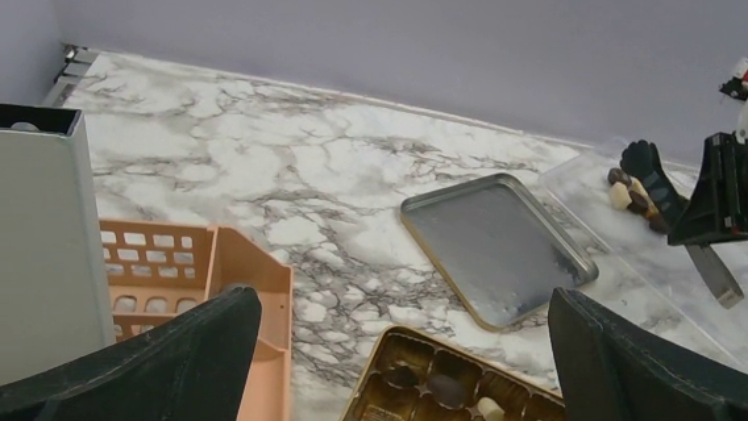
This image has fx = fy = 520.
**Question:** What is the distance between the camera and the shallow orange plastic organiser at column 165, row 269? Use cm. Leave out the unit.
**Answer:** 43.1

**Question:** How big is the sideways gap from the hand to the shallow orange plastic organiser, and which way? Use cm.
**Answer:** left: 21.2

